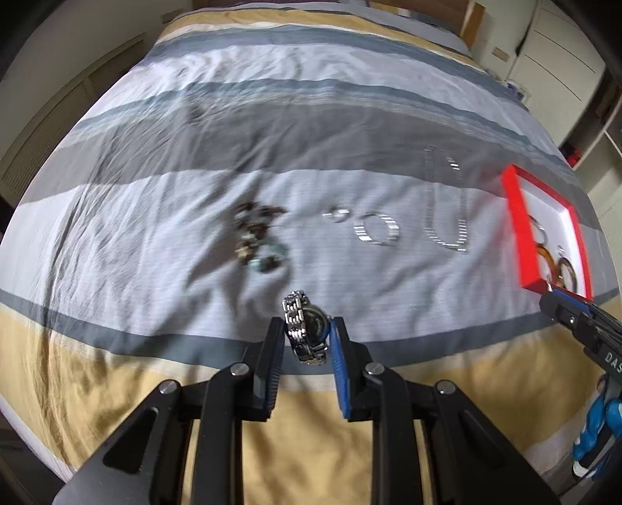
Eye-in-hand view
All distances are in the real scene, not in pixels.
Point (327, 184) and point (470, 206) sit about 18.8 cm from each other.
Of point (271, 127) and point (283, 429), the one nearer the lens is point (283, 429).
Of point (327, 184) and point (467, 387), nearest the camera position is point (467, 387).
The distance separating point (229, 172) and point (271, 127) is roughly 9.6 cm.
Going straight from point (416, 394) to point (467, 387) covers 16.5 cm.
